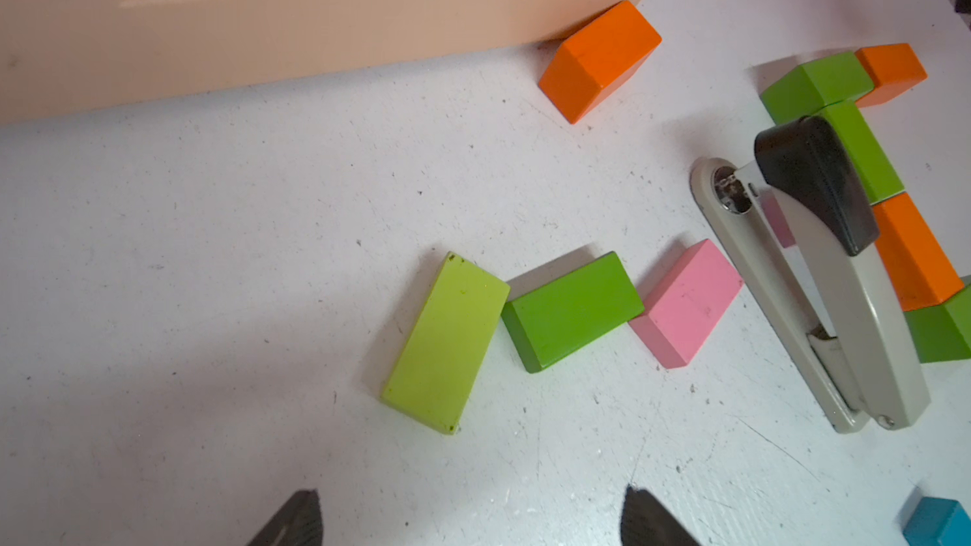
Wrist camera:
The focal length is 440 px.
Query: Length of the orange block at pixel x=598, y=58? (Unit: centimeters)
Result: 6.2 centimeters
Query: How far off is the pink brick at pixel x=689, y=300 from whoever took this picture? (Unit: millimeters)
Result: 203 millimeters
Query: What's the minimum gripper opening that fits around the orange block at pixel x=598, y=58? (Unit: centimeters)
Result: 3.2 centimeters
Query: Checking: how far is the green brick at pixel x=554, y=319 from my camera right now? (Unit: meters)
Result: 0.179 meters
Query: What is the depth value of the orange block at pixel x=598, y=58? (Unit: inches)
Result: 8.3 inches
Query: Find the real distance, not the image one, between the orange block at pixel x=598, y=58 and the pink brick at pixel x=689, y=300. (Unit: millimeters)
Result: 116 millimeters
